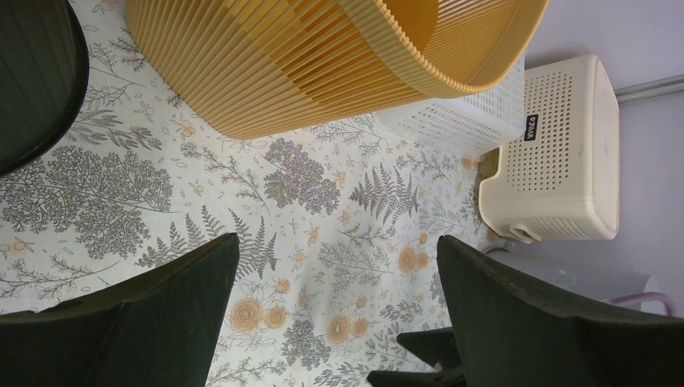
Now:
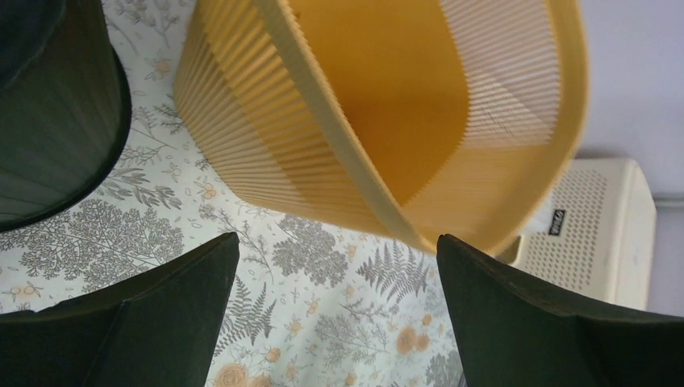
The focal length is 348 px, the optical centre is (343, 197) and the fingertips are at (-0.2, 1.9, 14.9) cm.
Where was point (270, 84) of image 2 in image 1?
out of view
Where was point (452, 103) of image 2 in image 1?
out of view
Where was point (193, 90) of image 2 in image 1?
[154, 15]
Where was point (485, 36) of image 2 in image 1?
out of view
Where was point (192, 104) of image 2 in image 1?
[157, 32]
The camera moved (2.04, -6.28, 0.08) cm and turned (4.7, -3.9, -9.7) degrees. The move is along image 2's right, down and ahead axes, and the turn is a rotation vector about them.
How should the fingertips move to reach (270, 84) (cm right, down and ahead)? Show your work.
In image 1: out of view, so can't triangulate
Depth ≈ 17.3 cm
Right of the camera = (x − centre x) × depth ÷ focal length = (270 − 343) × 17.3 ÷ 348 = -3.6 cm
Down from the camera = (y − centre y) × depth ÷ focal length = (84 − 197) × 17.3 ÷ 348 = -5.6 cm
From the fingertips = (right, down, depth) − fingertips = (-3.6, -5.6, 17.3) − (-0.2, 1.9, 14.9) = (-3.4, -7.5, 2.4) cm
Between the fingers? no
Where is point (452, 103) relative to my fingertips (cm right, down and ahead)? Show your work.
In image 1: out of view, so can't triangulate
Depth ≈ 35.6 cm
Right of the camera = (x − centre x) × depth ÷ focal length = (452 − 343) × 35.6 ÷ 348 = 11.2 cm
Down from the camera = (y − centre y) × depth ÷ focal length = (103 − 197) × 35.6 ÷ 348 = -9.6 cm
From the fingertips = (right, down, depth) − fingertips = (11.2, -9.6, 35.6) − (-0.2, 1.9, 14.9) = (11.4, -11.5, 20.7) cm
Between the fingers? no
